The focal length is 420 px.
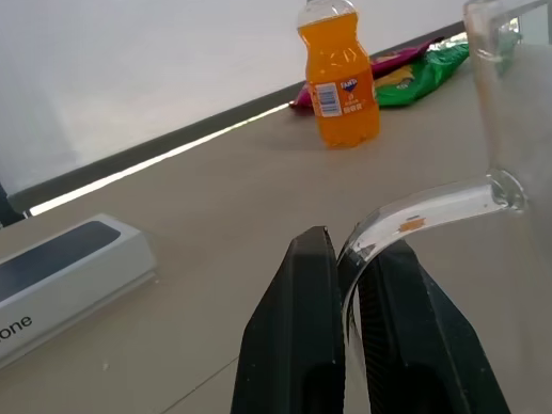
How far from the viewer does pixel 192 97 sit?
0.707m

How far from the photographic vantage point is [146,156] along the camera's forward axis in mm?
683

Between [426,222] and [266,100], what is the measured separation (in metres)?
0.728

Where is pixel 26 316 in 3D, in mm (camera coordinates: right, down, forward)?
(-134, 59, 231)

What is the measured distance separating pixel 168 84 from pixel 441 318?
68.2 cm

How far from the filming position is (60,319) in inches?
9.48

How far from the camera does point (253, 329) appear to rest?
6.8 cm

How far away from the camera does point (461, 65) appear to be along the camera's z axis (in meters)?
0.583

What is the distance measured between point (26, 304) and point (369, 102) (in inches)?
12.36

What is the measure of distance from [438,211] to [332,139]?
1.136ft

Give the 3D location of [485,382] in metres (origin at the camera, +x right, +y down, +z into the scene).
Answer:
(0.030, 0.025, 0.058)

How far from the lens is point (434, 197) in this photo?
0.078 metres

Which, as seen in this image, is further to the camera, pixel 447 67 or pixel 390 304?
pixel 447 67

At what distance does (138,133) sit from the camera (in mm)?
673

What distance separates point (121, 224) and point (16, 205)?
389mm

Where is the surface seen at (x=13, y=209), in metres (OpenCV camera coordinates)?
(-0.361, 0.004, 0.594)

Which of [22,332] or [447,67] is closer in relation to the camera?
[22,332]

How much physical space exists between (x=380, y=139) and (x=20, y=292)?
0.314 metres

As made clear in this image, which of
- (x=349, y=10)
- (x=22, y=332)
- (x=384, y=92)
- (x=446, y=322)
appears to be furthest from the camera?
(x=384, y=92)

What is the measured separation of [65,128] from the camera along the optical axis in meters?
0.617

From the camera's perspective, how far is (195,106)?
0.713m

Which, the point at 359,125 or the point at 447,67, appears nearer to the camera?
the point at 359,125

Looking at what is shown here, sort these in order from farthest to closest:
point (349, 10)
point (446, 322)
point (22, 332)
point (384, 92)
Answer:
point (384, 92), point (349, 10), point (22, 332), point (446, 322)
